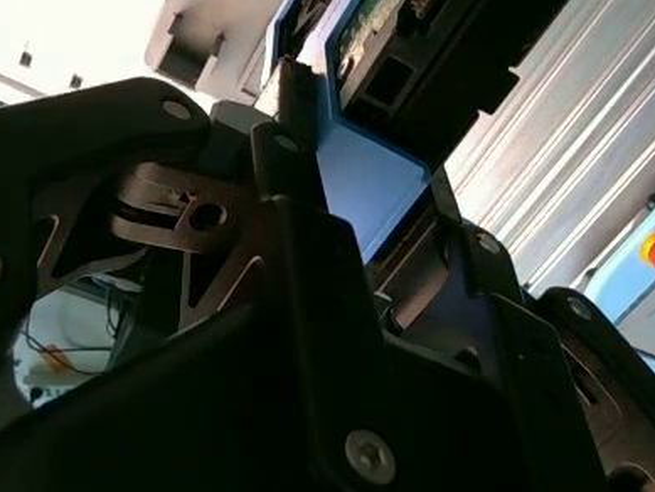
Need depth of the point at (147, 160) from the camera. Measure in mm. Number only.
99
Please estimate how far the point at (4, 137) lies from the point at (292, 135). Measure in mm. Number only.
50
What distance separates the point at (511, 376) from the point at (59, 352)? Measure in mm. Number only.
1661
